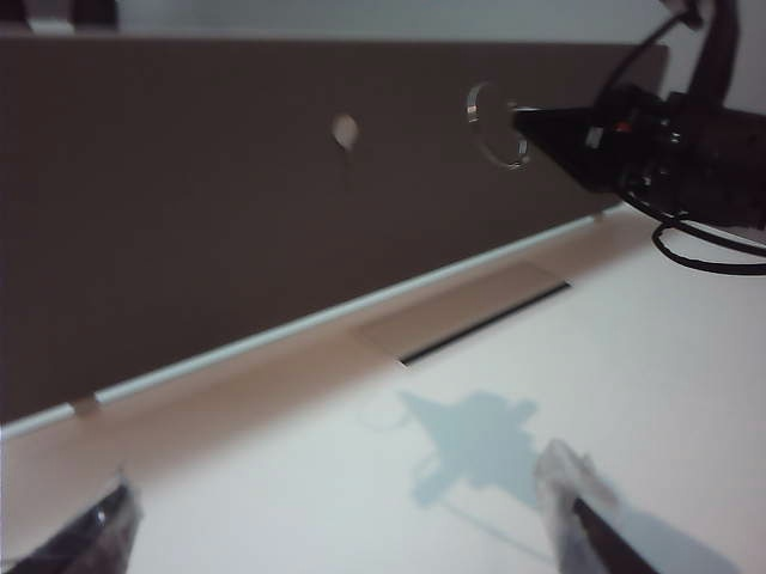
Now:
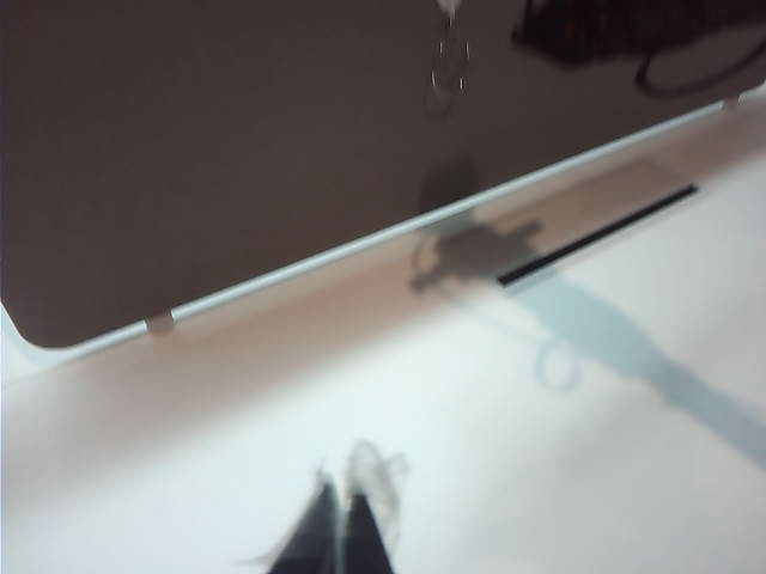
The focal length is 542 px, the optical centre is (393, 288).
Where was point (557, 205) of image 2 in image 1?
[453, 298]
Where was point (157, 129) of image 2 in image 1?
[96, 231]
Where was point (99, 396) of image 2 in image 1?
[21, 473]
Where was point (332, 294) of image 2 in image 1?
[249, 377]
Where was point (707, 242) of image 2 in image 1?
[576, 327]
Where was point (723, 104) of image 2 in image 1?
[592, 218]
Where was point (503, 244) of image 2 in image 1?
[405, 331]
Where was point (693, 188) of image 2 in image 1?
[567, 285]
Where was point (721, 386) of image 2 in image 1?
[582, 442]
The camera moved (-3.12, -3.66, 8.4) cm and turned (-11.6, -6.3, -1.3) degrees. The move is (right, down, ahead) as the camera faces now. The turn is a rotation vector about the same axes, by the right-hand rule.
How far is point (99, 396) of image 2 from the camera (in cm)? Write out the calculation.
Match in image 1: (21, 473)
Lens distortion: small
Without the rotation = (21, 473) rotated by (11.6, 6.3, 1.3) degrees = (114, 342)
Disparity in y = 342 - 396 = -54 px
Pixels from centre = 342 - 288 = 54 px
Depth = (focal length * move down - pixels from centre * move ahead) / disparity = (542 * (-3.66) - 54 * 8.4) / (-54) = (-1983.72 - 453.6) / (-54) = -2437.32 / (-54) = 45.1 cm
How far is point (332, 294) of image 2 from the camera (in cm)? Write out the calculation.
Match in image 1: (249, 377)
Lens distortion: small
Without the rotation = (249, 377) rotated by (11.6, 6.3, 1.3) degrees = (312, 263)
Disparity in y = 263 - 294 = -31 px
Pixels from centre = 263 - 288 = -25 px
Depth = (focal length * move down - pixels from centre * move ahead) / disparity = (542 * (-3.66) - (-25) * 8.4) / (-31) = (-1983.72 - (-210)) / (-31) = -1773.72 / (-31) = 57.2 cm
